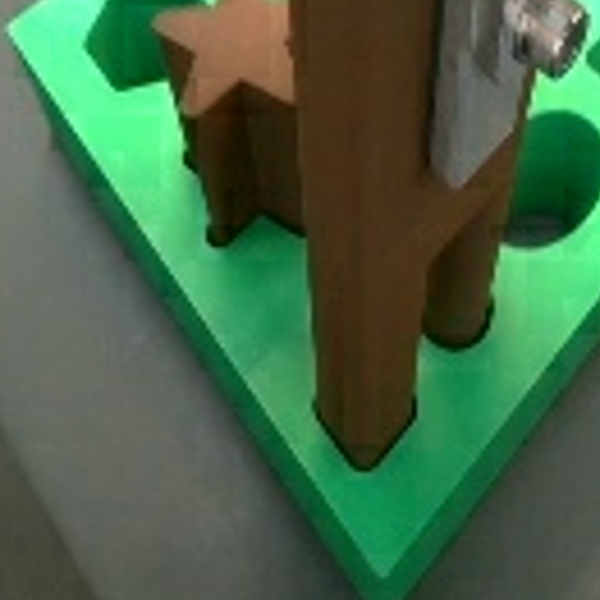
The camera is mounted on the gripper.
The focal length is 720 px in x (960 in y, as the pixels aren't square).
The Euclidean distance from the surface at (38, 597) to the surface at (414, 336) measures 6 in.
A string stretched from the surface at (538, 354) to the surface at (25, 277) would measure 8 in.
The scene depth at the surface at (400, 103) is 5 in.
When the surface at (38, 597) and the surface at (464, 89) are compared by distance to the camera, the closer is the surface at (464, 89).
